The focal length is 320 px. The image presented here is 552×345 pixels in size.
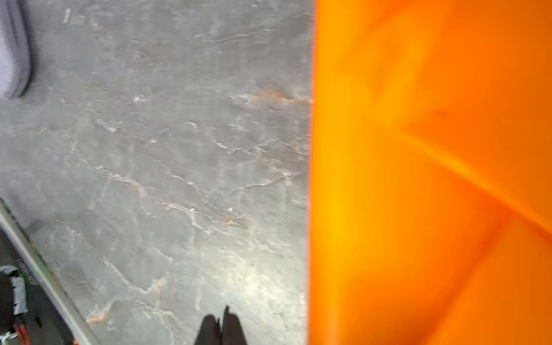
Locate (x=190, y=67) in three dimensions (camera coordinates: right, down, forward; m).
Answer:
(-0.071, -0.081, 0.247)

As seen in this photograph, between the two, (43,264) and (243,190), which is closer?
(243,190)

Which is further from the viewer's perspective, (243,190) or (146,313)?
(146,313)

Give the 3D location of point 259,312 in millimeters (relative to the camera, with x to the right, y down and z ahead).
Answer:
(-13, 85, 215)

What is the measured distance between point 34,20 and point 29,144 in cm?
15.1

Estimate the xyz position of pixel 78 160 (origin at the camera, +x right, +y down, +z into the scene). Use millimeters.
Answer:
(-202, -11, 293)

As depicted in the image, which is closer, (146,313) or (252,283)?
(252,283)

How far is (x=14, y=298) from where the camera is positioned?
291 millimetres

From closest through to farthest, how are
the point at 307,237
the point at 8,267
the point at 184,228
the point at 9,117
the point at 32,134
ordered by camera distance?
the point at 307,237 < the point at 184,228 < the point at 8,267 < the point at 32,134 < the point at 9,117

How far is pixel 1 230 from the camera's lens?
13.22 inches

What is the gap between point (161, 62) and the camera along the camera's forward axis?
0.847ft

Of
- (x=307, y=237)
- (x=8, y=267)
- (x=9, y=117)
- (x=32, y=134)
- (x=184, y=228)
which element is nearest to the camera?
(x=307, y=237)

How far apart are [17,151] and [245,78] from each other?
0.316 meters

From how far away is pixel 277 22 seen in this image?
0.724ft

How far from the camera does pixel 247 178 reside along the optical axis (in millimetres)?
223

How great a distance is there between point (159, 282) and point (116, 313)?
0.058 m

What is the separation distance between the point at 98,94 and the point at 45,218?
14.3cm

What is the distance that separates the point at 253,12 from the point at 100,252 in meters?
0.236

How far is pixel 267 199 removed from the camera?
0.712 ft

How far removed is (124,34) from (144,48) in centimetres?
3.4

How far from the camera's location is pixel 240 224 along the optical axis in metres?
0.223

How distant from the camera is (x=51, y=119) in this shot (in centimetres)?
31.5

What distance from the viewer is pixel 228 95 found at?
232 mm
